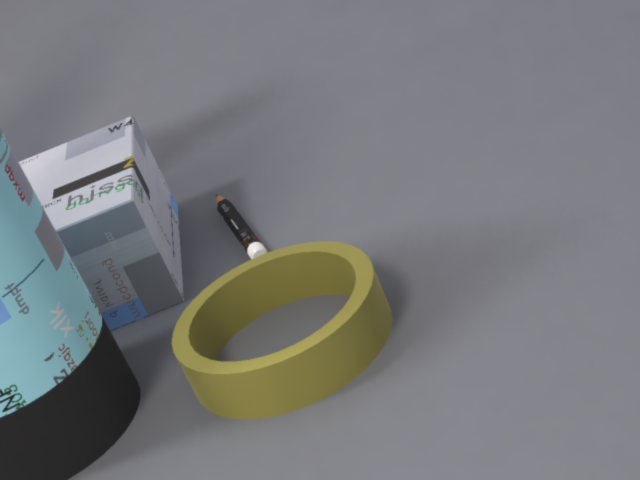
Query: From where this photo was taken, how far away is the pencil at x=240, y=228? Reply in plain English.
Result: The depth is 66.3 cm.
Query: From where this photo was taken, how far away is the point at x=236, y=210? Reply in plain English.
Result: The depth is 68.9 cm.
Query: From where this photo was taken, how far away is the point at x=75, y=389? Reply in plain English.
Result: The depth is 53.7 cm.
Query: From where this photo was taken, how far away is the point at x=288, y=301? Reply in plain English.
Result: The depth is 59.9 cm.
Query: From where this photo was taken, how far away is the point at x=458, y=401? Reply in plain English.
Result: The depth is 49.2 cm.
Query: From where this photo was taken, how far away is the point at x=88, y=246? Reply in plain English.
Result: The depth is 61.7 cm.
